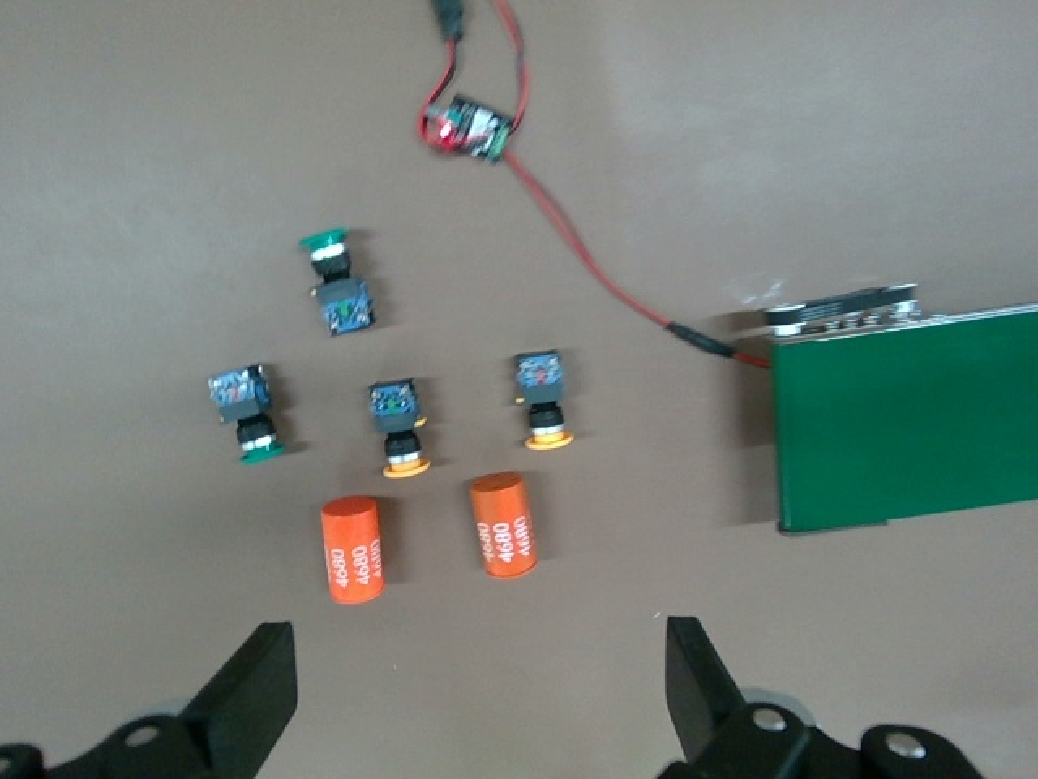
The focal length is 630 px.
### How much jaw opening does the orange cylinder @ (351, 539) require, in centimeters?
4.5 centimeters.

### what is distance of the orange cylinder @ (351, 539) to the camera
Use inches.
20.4 inches.

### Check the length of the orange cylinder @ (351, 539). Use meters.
0.088 meters.

